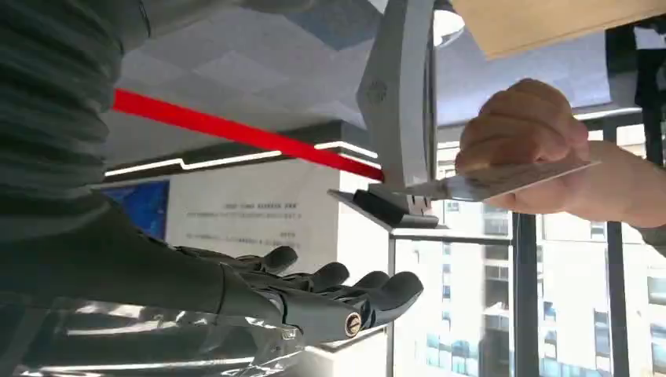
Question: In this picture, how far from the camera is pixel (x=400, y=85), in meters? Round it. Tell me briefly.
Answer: Along the camera's viewing axis, pixel (x=400, y=85) is 1.27m out.

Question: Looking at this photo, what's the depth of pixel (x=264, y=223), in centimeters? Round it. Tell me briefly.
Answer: The depth of pixel (x=264, y=223) is 377cm.

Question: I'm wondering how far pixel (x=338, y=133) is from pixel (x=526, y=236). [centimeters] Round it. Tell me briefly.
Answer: A string stretched from pixel (x=526, y=236) to pixel (x=338, y=133) would measure 198cm.

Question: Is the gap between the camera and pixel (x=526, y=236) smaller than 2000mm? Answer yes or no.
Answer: no

